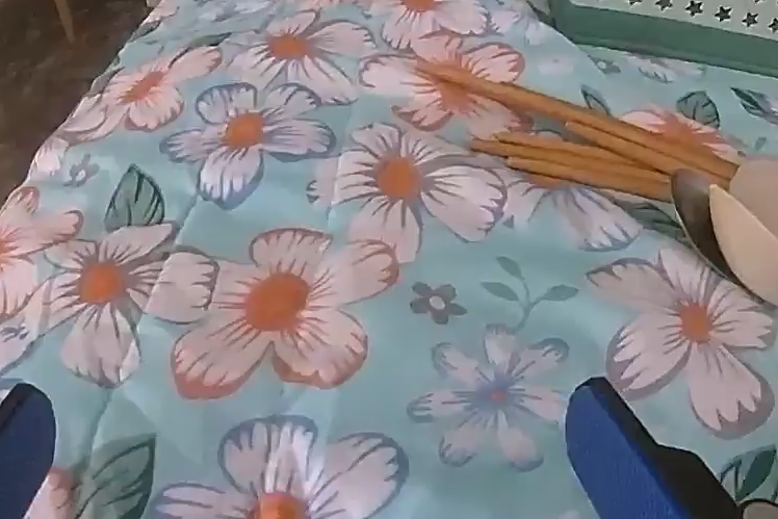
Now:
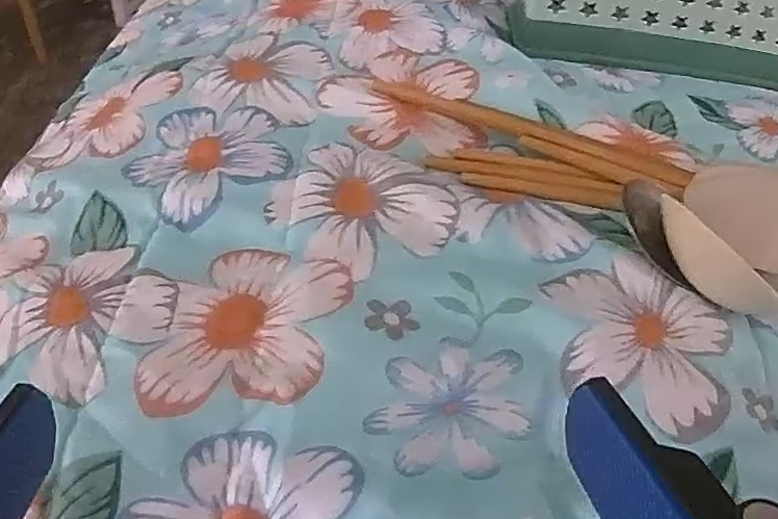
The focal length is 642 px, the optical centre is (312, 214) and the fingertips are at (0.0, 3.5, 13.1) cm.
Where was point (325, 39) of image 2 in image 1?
[367, 17]
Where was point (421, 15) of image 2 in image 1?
out of view
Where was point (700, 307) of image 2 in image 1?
[745, 301]
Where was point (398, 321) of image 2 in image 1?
[444, 306]
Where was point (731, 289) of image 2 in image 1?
[776, 284]
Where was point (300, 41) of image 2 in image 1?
[342, 19]
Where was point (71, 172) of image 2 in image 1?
[106, 145]
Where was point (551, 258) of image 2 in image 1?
[597, 246]
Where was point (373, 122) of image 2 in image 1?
[418, 102]
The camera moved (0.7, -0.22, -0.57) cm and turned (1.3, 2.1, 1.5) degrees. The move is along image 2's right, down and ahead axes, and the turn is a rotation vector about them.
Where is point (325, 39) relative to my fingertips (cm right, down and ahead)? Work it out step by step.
Match in image 1: (367, 17)
Lens distortion: too large to triangulate
Estimated depth ≈ 30.9 cm
Right of the camera ≈ 0.6 cm
Down from the camera ≈ -8.7 cm
From the fingertips = (right, down, depth) − fingertips = (0.6, -8.7, 30.9) − (0.0, 3.5, 13.1) = (0.6, -12.2, 17.8) cm
Would closing now pinch that exact spot? no
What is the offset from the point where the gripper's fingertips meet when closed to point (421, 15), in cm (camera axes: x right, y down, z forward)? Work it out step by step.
Match in image 1: out of view, so can't triangulate
Estimated depth ≈ 31.5 cm
Right of the camera ≈ 5.6 cm
Down from the camera ≈ -10.2 cm
From the fingertips = (right, down, depth) − fingertips = (5.6, -10.2, 31.5) − (0.0, 3.5, 13.1) = (5.6, -13.7, 18.4) cm
Would closing now pinch that exact spot? no
